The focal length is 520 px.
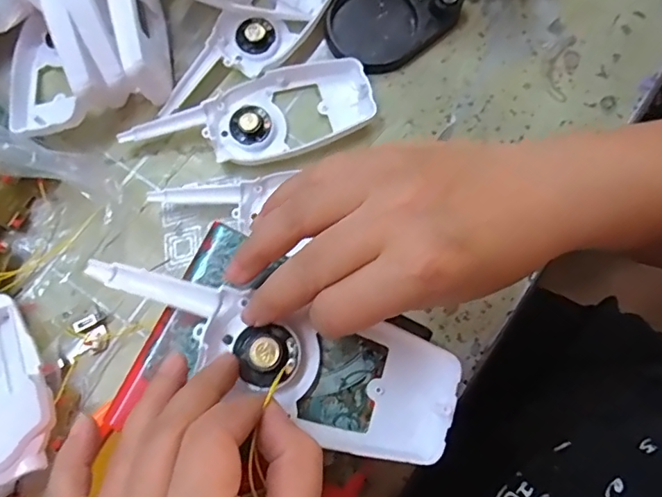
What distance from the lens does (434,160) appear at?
0.198m

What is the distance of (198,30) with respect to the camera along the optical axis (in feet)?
1.225

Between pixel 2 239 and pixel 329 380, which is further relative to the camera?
pixel 2 239

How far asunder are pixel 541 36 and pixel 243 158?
230 mm

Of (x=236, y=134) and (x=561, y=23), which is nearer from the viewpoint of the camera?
(x=236, y=134)

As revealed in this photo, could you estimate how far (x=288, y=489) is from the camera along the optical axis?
0.589ft

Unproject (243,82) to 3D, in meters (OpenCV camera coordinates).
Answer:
(-0.062, -0.115, 0.365)

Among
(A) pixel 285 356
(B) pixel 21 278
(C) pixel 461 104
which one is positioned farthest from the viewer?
(C) pixel 461 104

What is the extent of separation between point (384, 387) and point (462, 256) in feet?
0.271

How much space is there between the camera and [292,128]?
1.188 feet

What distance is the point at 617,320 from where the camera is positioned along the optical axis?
1.611 feet

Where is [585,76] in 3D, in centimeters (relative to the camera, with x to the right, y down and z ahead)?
(17.8, -12.0, 37.5)

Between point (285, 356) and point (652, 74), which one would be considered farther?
point (652, 74)

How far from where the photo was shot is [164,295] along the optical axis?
0.735 feet

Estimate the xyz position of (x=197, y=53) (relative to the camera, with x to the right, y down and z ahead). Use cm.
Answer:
(-9.6, -13.7, 37.1)

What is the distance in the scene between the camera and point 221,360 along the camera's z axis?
20.9 centimetres

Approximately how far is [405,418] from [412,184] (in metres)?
0.106

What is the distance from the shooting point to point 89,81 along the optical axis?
319 millimetres

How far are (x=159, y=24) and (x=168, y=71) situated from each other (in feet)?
0.109

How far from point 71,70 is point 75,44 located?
15mm

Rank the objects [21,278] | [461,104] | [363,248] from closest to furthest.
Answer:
[363,248], [21,278], [461,104]

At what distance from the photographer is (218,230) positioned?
0.250 meters

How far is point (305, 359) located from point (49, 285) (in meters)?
0.201
